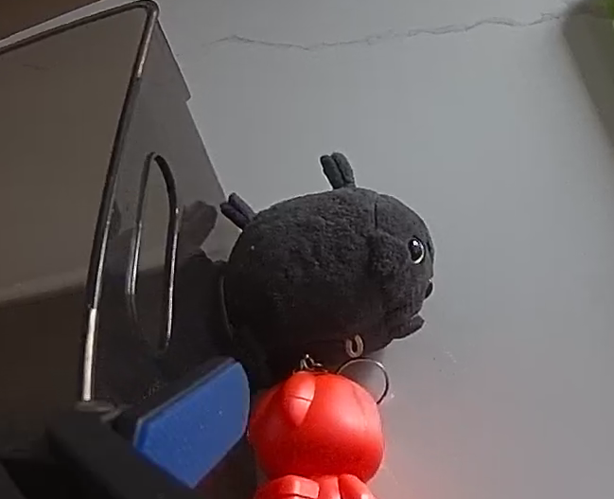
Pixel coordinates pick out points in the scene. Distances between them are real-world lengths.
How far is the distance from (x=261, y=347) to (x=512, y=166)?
16.7 cm

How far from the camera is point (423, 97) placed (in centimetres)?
40.4

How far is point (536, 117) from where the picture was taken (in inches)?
14.56

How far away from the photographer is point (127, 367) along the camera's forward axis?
18.8 centimetres

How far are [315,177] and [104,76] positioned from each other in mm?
137

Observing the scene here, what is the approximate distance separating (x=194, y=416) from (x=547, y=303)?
0.224 m

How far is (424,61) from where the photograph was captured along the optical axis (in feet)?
1.397

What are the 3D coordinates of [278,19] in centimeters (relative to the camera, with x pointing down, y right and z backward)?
(-16.6, -2.5, -49.7)

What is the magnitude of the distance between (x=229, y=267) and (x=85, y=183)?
0.102 metres

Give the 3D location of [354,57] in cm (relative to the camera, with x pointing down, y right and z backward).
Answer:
(-12.3, 2.8, -44.4)

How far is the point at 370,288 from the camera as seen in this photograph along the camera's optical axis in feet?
0.880

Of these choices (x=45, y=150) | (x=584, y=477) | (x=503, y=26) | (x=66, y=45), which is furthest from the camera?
(x=503, y=26)

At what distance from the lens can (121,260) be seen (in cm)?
20.3

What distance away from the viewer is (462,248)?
33.1cm

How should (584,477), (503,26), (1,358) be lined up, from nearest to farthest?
(584,477)
(1,358)
(503,26)

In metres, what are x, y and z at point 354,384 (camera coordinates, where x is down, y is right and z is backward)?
(0.053, 0.017, -0.274)

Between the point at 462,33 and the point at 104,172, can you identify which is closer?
the point at 104,172

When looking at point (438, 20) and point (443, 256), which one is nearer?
point (443, 256)

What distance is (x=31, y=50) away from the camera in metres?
0.284

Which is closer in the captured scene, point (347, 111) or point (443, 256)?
point (443, 256)

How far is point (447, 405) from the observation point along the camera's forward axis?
28.5 centimetres

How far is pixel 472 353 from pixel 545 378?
34 millimetres

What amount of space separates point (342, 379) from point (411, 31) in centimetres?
26.6
